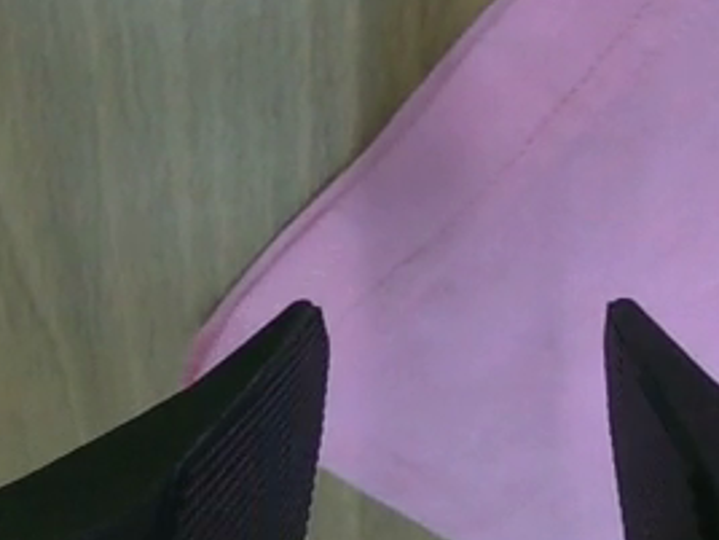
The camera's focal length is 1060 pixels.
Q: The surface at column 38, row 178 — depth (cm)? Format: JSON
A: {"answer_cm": 18.5}
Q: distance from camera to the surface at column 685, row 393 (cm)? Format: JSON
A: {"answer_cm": 10.5}
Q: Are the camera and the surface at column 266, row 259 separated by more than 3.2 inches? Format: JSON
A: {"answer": true}
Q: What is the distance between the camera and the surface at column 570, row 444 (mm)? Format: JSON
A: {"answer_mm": 204}
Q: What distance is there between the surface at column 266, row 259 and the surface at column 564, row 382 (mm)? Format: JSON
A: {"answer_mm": 59}
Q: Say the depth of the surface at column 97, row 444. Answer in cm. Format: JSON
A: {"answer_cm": 10.1}
